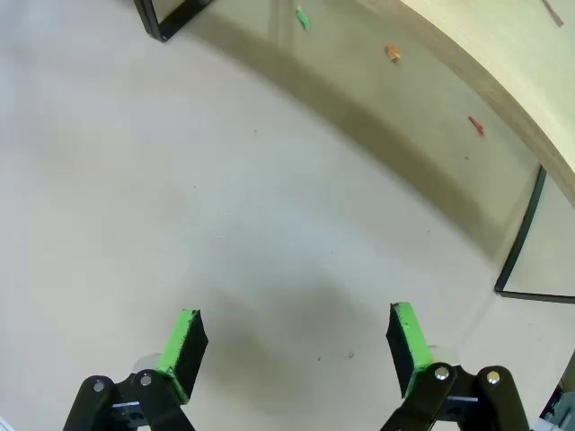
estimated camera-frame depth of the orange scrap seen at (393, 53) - 10.9 in
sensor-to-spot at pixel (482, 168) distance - 10.9 in
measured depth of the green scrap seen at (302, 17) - 10.6 in
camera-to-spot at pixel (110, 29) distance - 9.7 in
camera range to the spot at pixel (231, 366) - 9.2 in
